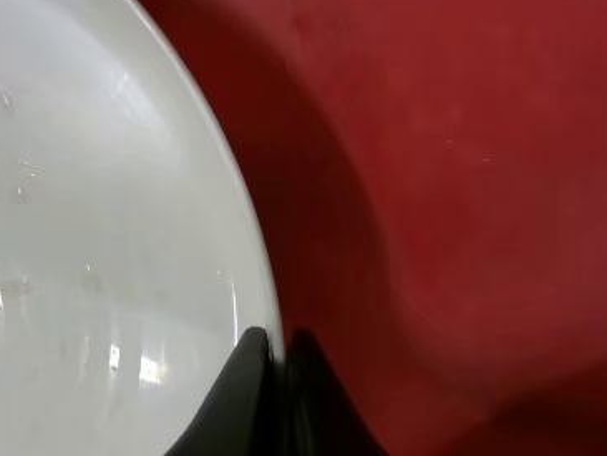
(1) What two moves in the plane normal to the approach direction would put the TCP in line with the white plate at (2, 193)?
Solution: Left 0.060 m, up 0.016 m.
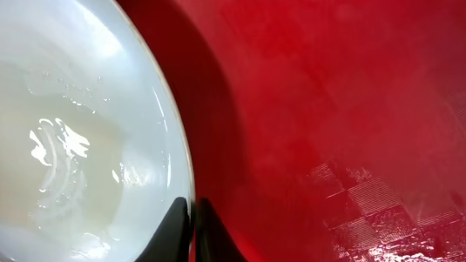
(2) What two moves in the plane normal to the approach direction would put the TCP in line with the white plate at (18, 16)?
Solution: Left 0.067 m, up 0.058 m.
